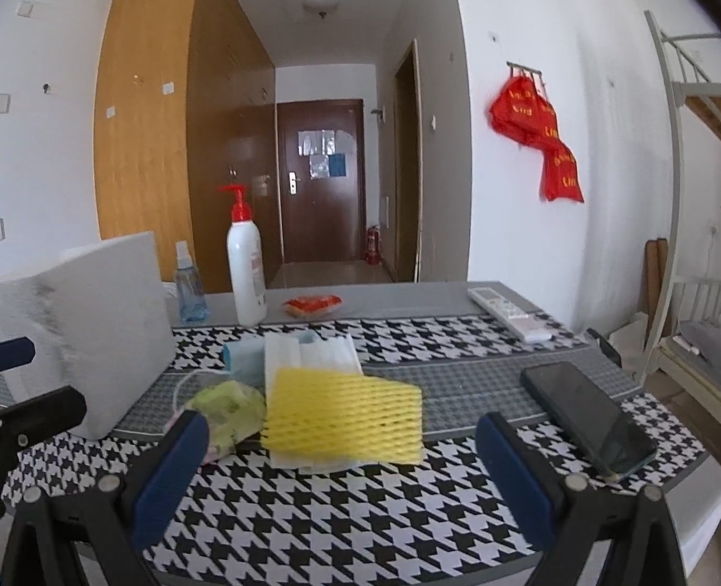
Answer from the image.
Could you estimate how far the orange packet at (312, 305) is from the camera? [centimeters] A rough figure will do. Digits only.
46
Work out how far the houndstooth cloth at (341, 521) is from the camera's viewpoint. [centimeters] A rough figure will do. Digits only.
16
Report the depth value at the spot at pixel (361, 276). [centimeters] A rough figure will do. Digits only.
334
depth check: the spot at pixel (536, 562) vs the blue mask at (244, 355), which is farther
blue mask at (244, 355)
How far apart are the remote at (510, 313) and the spray bottle at (189, 294) in real space, point to point? [centimeters] A rough figure will do. Digits only.
48
Say the depth of the black phone at (589, 418). [centimeters] A rough figure will do. Digits only.
22
How far off is the spot at pixel (100, 283) from the orange packet at (312, 305)? [centimeters] A rough figure will do. Digits only.
29
I want to know how far the spot at pixel (286, 524) is from the black phone at (589, 418). [centimeters] A rough figure will do. Digits only.
26
